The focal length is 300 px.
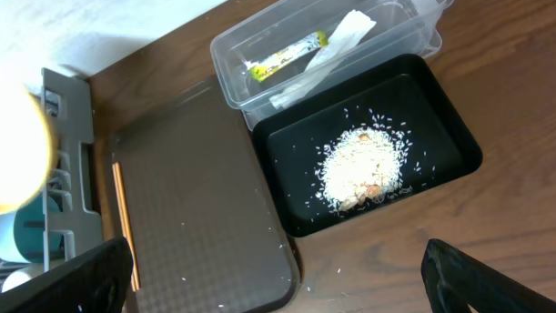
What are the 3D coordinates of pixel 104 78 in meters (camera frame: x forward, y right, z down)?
(0.649, -0.389, -0.174)

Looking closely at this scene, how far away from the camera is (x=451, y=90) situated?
1.397 feet

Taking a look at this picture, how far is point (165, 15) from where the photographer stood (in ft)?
1.923

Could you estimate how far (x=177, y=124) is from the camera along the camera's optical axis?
554 millimetres

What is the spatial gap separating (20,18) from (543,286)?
0.864 meters

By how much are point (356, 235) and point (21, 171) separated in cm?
43.7

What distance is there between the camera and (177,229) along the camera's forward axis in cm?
50.1

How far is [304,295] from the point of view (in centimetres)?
41.7

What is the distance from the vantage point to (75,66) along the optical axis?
62.6 cm

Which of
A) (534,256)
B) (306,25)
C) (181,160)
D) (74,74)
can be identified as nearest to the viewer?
(534,256)

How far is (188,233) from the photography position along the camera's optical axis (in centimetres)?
49.2

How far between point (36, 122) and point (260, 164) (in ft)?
0.948

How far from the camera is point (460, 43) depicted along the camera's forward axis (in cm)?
43.9

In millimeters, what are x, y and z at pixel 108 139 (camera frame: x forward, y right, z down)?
(595, -347, -34)

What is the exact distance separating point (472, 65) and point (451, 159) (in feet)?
0.472

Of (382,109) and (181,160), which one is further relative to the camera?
(181,160)

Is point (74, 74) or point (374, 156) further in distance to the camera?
point (74, 74)

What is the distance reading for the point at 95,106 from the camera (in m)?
0.636

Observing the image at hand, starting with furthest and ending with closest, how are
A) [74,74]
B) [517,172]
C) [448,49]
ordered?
1. [74,74]
2. [448,49]
3. [517,172]

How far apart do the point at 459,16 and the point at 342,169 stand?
294mm

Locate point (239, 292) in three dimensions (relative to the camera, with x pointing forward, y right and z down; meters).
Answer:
(0.442, -0.058, 0.205)

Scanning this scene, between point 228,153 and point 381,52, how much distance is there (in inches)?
11.19

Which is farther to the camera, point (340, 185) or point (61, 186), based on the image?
point (61, 186)
